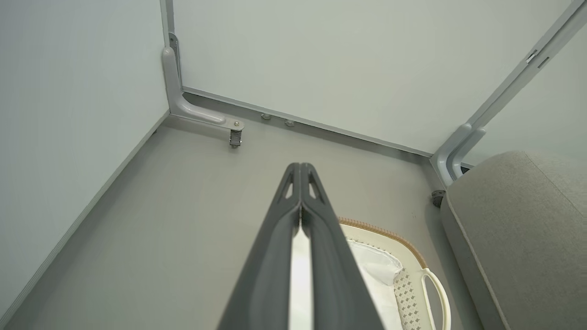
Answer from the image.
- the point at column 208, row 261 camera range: 0.466 meters
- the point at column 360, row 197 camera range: 0.702 meters
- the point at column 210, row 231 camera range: 0.509 meters
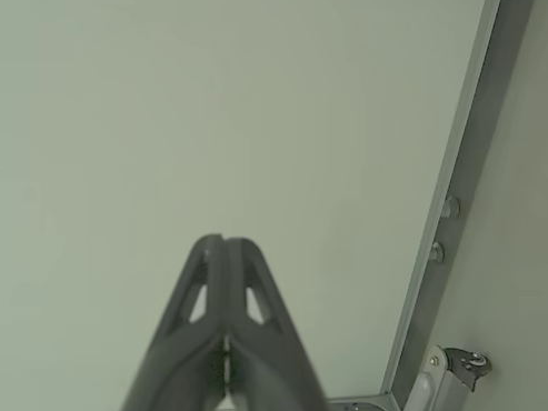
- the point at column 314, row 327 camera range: 0.936 meters
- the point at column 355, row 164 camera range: 0.790 meters
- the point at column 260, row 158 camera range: 0.756 meters
